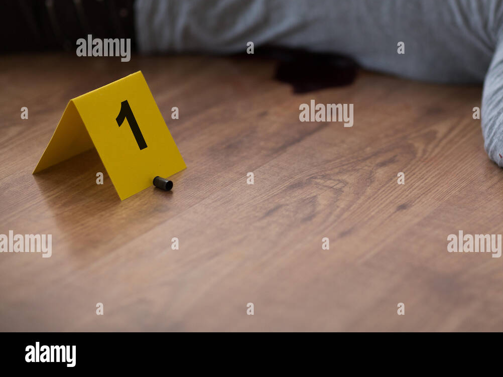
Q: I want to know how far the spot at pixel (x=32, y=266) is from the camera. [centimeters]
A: approximately 91.6 cm
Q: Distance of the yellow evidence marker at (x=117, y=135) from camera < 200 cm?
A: yes
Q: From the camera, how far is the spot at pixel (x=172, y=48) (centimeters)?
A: approximately 130.5 cm
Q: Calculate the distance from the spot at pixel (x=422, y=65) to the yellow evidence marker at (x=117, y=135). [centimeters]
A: approximately 42.6 cm
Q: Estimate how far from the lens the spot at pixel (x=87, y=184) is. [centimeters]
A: approximately 102.6 cm
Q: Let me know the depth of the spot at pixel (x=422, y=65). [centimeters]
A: approximately 123.9 cm
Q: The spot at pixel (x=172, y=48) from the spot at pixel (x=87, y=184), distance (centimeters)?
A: approximately 33.0 cm
